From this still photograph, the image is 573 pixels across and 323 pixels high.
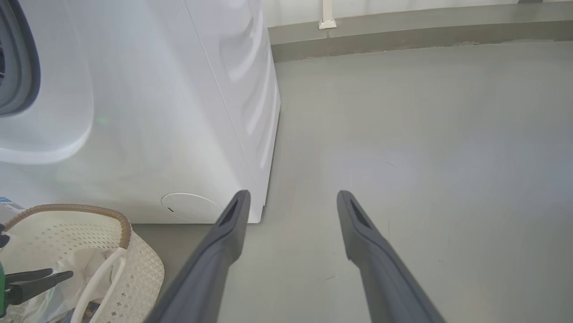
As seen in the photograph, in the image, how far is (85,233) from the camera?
1.350 ft

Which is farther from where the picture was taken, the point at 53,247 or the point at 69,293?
the point at 53,247

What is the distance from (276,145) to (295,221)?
22.4cm

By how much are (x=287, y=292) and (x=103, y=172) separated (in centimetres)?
33.5

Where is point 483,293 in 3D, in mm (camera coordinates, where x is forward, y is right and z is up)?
(299, 284, -190)

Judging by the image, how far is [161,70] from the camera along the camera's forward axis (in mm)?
193

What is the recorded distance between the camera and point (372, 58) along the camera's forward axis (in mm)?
798

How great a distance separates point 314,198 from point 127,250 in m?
0.322

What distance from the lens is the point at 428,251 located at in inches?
13.77

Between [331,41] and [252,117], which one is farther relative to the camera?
[331,41]

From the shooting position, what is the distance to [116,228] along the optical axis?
1.193 feet

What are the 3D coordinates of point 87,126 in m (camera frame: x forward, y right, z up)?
(0.255, -0.236, 0.041)

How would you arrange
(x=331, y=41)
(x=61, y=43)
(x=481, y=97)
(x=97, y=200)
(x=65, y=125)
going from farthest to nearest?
(x=331, y=41)
(x=481, y=97)
(x=97, y=200)
(x=65, y=125)
(x=61, y=43)

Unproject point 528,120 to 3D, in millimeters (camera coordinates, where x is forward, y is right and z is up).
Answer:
(494, 581, 96)

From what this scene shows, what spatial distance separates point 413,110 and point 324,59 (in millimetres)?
416

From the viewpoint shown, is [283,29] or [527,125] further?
[283,29]

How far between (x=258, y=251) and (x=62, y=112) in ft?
1.144

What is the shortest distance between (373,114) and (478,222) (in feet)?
1.118

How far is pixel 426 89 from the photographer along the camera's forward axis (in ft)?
2.086

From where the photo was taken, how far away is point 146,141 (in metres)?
0.263

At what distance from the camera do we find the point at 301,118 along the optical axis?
636 millimetres

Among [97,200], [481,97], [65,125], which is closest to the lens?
[65,125]

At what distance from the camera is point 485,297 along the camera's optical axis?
0.967ft
